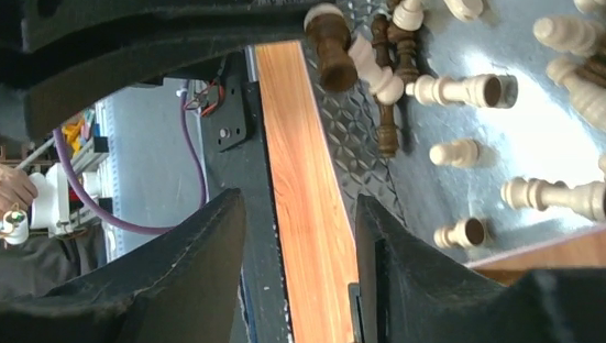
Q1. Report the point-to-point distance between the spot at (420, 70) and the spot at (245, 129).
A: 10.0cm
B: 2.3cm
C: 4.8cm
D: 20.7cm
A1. D

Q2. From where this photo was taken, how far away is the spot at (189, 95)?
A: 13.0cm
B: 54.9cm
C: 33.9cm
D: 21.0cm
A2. B

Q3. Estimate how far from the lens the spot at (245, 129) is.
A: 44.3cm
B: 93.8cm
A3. A

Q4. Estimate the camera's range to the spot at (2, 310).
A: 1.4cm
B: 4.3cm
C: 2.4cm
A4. B

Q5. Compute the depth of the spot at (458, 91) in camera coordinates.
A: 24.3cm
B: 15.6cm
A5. A

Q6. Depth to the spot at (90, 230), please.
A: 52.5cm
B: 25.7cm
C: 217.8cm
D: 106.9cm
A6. D

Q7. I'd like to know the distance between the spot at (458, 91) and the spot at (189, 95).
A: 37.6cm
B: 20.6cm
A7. A

